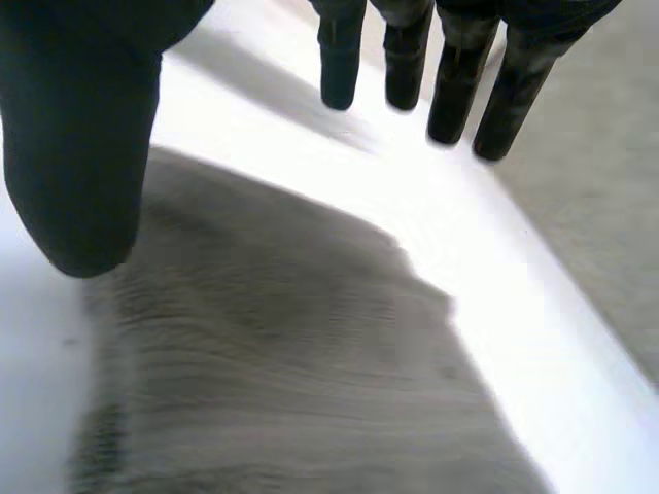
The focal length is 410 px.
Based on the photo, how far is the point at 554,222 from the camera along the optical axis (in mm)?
675

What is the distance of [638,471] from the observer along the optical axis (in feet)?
1.373

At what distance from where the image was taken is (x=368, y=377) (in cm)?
32.9

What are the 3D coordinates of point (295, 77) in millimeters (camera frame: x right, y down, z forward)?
(-43, -231, 562)

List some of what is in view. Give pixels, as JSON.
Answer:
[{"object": "grey-brown ribbed towel", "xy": [277, 359]}]

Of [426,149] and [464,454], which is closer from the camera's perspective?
[464,454]

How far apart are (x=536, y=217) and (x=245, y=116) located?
0.525m

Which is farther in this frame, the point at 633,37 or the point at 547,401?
the point at 633,37

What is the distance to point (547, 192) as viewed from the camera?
0.693 meters

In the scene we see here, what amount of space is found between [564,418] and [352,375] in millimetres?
257

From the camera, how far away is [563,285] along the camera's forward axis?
0.602 meters

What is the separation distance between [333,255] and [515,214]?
1.447 ft

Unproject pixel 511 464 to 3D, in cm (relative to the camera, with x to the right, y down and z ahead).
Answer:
(16.1, 19.3, 35.0)

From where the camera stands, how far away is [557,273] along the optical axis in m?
0.622

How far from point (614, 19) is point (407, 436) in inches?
29.43

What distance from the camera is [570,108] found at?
68.8cm

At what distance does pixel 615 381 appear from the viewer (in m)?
0.502

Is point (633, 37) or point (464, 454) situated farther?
point (633, 37)
